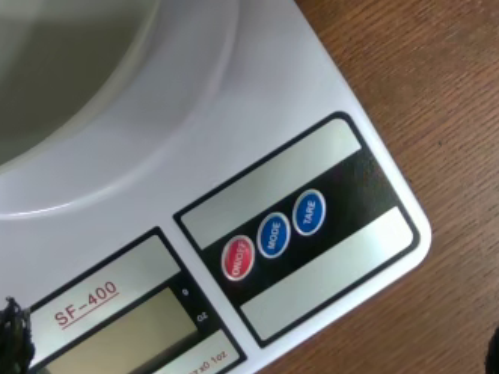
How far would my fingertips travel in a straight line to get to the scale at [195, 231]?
Around 0.075m.

